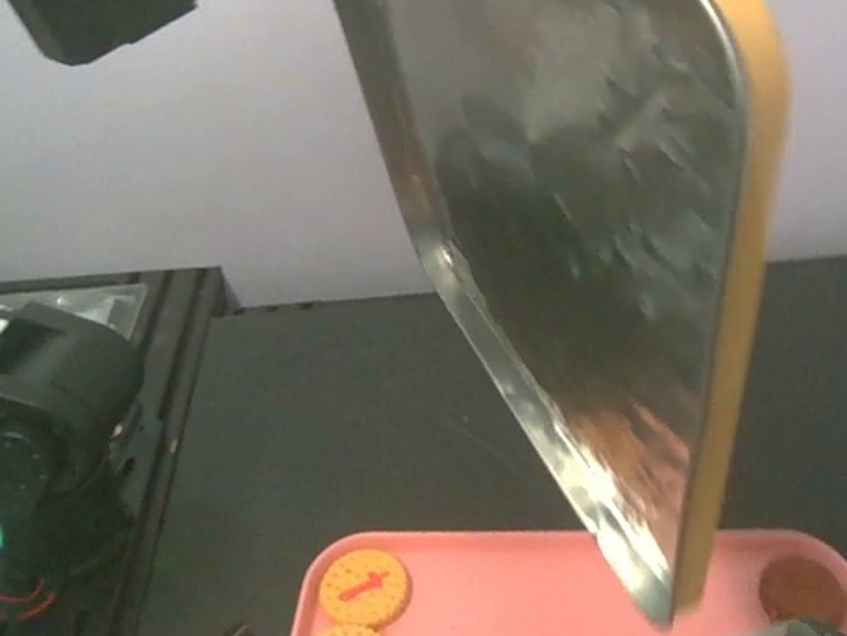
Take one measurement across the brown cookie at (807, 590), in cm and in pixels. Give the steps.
True size ≈ 4.6 cm
Edges: (758, 587), (843, 593)
Size in pixels = √((843 − 758)² + (593 − 587)²) = 85 px
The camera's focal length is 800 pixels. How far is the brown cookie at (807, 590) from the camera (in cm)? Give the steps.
Distance = focal length × true size / size in pixels = 800 × 4.6 / 85 = 43.3 cm
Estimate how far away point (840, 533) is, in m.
0.48
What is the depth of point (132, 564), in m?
0.45
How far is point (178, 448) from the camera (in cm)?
53.9
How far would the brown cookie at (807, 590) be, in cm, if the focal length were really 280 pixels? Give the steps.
Distance = focal length × true size / size in pixels = 280 × 4.6 / 85 = 15.2 cm
